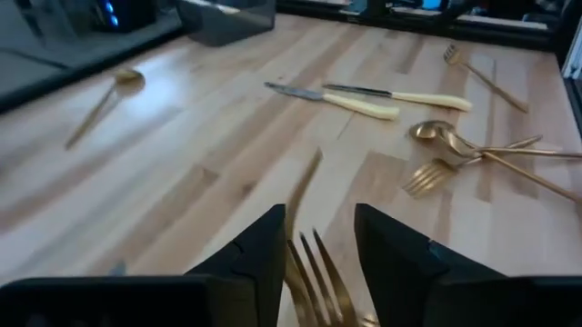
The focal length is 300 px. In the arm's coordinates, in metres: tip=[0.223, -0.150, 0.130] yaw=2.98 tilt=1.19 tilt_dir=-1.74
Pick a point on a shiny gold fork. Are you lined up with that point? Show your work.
Shiny gold fork: pixel (313, 272)
Spot straight below the gripper: below the image
Error right in the image ~ 0.008 m
Error up in the image ~ 0.056 m
Image right, in the arm's axes = (cos(yaw), sin(yaw)) = (cos(2.98), sin(2.98)) = (-0.987, 0.161)
Image up, in the arm's axes = (-sin(yaw), cos(yaw)) = (-0.161, -0.987)
Move = error right * image right + error up * image up = 0.008 * (-0.987, 0.161) + 0.056 * (-0.161, -0.987) = (-0.017, -0.054) m
Goal = tip + move = (0.223, -0.150) + (-0.017, -0.054) = (0.206, -0.204) m
Distance to move = sqrt((-0.017)**2 + (-0.054)**2) = 0.057 m
Lined up (within 0.02 m)? 0.057 >= 0.02, so no
